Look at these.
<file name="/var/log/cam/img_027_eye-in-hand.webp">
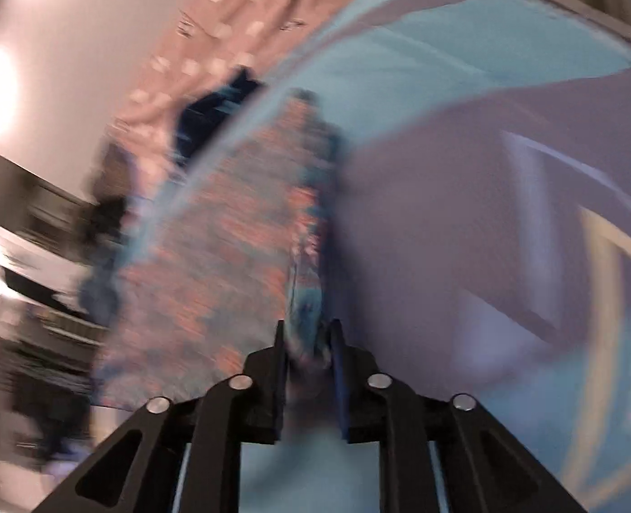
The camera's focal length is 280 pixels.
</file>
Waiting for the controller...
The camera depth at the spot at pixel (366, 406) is 7 cm.
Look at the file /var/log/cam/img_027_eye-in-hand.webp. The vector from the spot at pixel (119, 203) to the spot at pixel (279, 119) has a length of 131 cm.
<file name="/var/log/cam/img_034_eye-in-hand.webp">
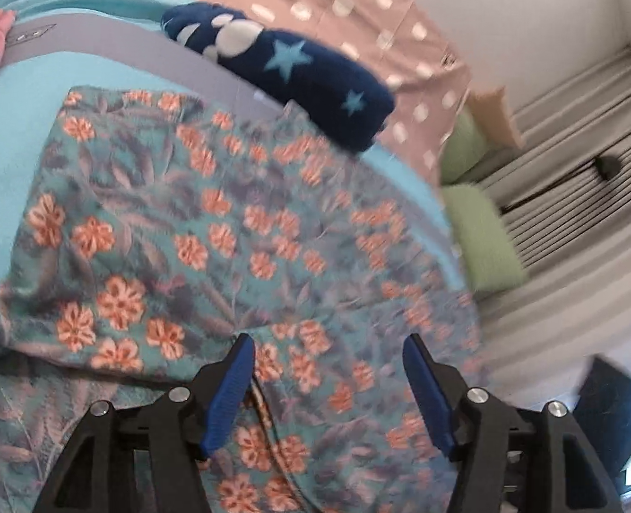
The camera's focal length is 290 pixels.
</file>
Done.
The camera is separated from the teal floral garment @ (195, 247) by 13 cm.
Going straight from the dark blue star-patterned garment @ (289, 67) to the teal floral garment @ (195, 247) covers 26 cm.
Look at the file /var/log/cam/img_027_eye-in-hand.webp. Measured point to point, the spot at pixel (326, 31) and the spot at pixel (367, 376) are 79 cm apart.
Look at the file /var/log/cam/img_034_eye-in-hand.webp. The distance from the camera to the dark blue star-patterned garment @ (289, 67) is 29 cm.
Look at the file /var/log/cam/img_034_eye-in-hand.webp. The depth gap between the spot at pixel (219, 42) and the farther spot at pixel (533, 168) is 89 cm.
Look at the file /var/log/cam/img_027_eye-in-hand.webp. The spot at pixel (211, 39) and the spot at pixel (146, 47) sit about 41 cm from each other.
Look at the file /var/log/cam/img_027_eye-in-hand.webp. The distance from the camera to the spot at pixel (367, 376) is 9 cm.
